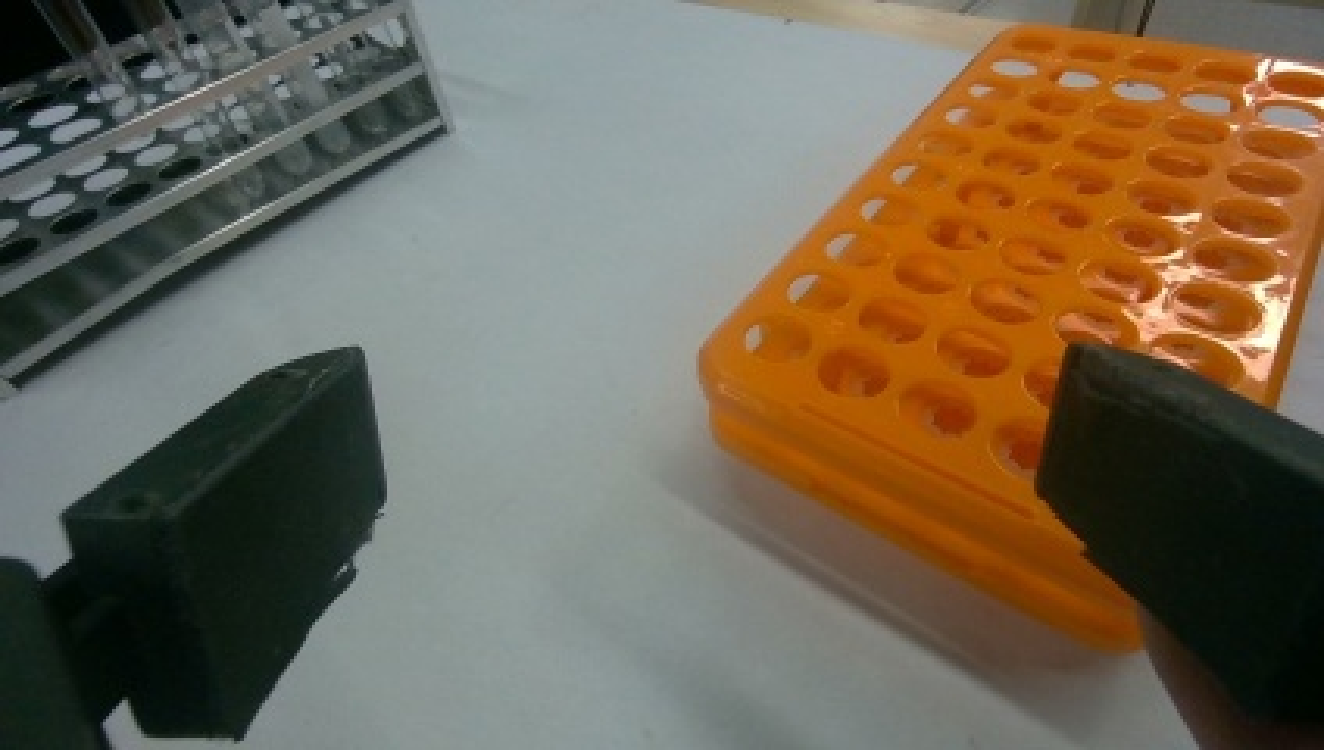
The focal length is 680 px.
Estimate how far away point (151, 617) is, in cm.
5.6
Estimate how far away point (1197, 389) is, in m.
0.071
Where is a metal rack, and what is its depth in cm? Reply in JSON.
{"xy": [126, 201], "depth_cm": 29.8}
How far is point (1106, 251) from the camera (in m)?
0.194
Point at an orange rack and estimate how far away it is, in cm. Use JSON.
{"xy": [1088, 204], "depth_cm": 20.7}
